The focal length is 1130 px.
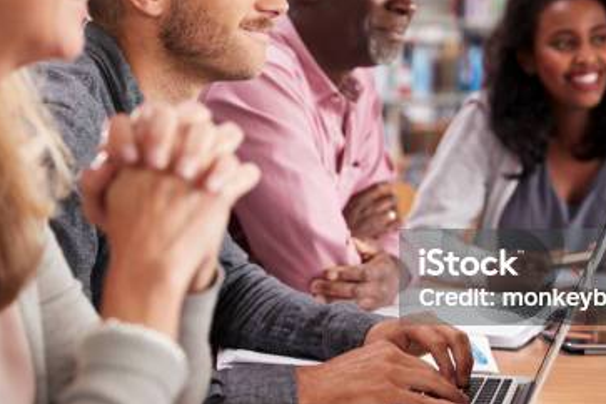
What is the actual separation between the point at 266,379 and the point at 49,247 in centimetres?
37

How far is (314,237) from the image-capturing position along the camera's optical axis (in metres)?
2.12

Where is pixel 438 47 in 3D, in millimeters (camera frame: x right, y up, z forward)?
(750, 856, 6249)

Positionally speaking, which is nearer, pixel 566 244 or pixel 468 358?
pixel 468 358

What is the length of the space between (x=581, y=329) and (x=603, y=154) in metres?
0.99

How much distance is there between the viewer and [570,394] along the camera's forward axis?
1.51m

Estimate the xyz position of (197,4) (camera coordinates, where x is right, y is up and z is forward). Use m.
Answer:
(-0.16, 0.29, 1.67)

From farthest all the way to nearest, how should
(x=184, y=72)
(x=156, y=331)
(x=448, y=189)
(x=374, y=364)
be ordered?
(x=448, y=189) → (x=184, y=72) → (x=374, y=364) → (x=156, y=331)

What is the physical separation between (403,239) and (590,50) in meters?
0.73

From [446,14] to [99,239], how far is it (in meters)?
5.10

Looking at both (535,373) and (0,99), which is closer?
(0,99)

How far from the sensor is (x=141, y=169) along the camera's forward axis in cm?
87

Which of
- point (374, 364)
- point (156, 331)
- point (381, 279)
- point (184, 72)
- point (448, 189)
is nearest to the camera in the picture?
point (156, 331)

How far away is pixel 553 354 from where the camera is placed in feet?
4.59

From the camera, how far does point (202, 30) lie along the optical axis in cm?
167

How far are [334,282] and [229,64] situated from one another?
0.52 metres

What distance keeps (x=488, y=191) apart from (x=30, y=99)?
187 cm

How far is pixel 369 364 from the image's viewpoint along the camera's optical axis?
1.36m

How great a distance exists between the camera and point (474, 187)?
2.71 metres

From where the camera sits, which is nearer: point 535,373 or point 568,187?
point 535,373

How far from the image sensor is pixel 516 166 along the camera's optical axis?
272 cm

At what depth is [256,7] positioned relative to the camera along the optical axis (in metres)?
1.74

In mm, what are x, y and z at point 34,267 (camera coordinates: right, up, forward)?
(-225, -55, 951)
